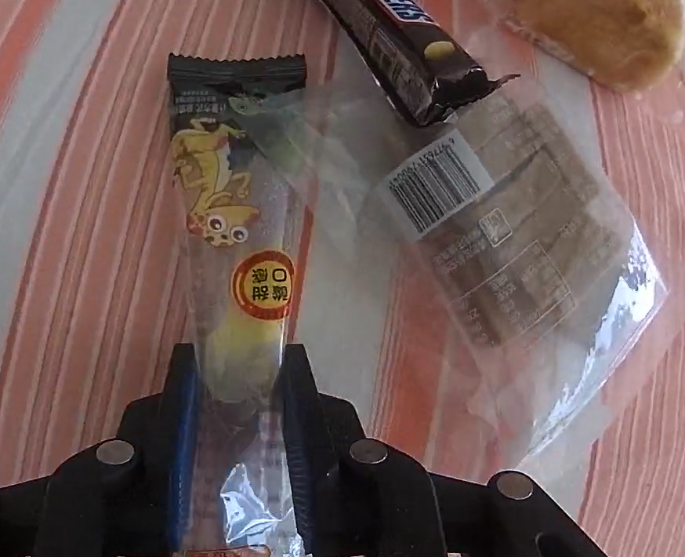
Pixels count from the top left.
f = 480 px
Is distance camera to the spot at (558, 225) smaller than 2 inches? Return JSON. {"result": false}
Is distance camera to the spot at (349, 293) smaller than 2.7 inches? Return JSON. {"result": false}
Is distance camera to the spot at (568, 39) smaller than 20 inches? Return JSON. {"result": true}
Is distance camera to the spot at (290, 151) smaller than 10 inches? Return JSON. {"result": true}
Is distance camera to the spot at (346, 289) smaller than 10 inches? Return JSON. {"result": true}
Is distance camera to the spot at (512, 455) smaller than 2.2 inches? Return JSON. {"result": false}
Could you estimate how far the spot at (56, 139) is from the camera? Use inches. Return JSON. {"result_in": 4.9}
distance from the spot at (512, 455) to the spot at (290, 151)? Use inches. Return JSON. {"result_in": 4.3}
